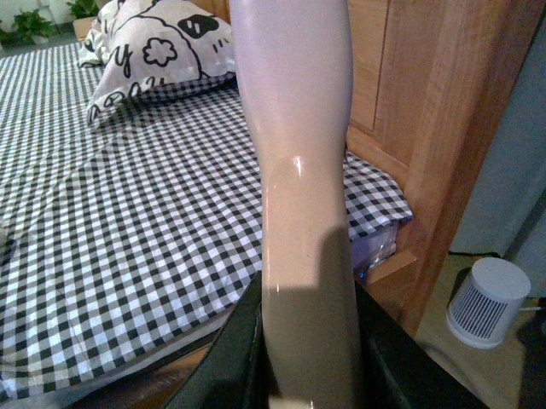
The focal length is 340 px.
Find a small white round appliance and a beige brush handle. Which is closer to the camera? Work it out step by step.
Small white round appliance: at (488, 302), depth: about 75.4 cm
Beige brush handle: at (299, 153), depth: about 9.1 cm
Depths: 9.1 < 75.4
Closer: beige brush handle
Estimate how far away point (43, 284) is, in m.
0.402
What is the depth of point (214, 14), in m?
0.901
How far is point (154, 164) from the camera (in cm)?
58.1
